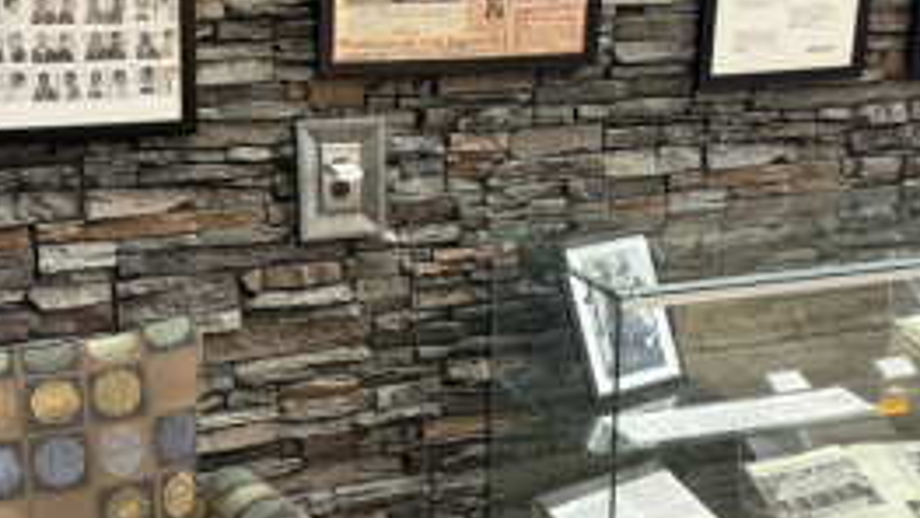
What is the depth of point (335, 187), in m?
2.348
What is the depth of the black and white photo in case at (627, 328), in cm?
213.3
